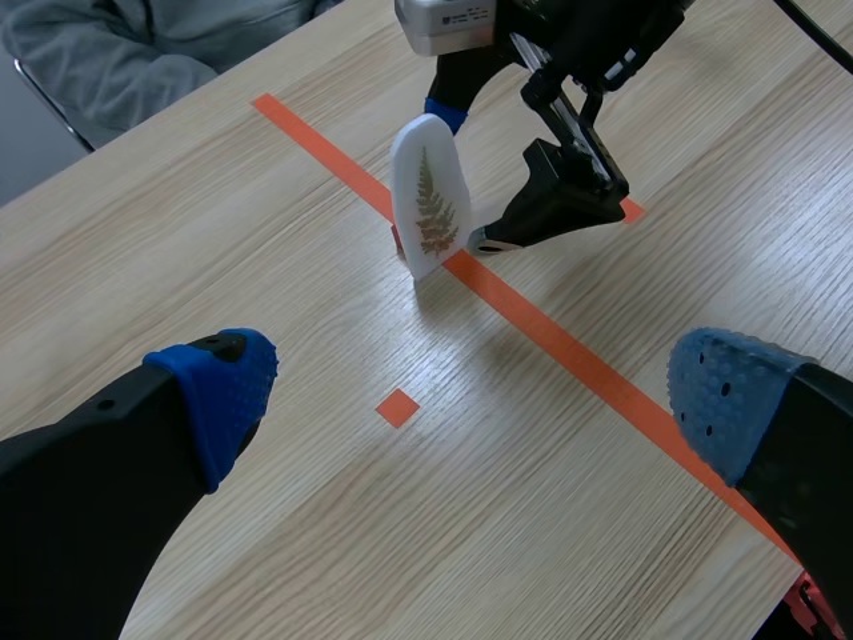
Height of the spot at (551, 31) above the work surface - 138 millimeters.
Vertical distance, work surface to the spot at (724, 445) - 199 millimeters.
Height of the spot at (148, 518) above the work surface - 224 millimeters.
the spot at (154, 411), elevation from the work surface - 232 millimeters.
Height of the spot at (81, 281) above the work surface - 0 millimeters.
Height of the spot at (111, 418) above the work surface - 239 millimeters.
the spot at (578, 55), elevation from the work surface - 136 millimeters.
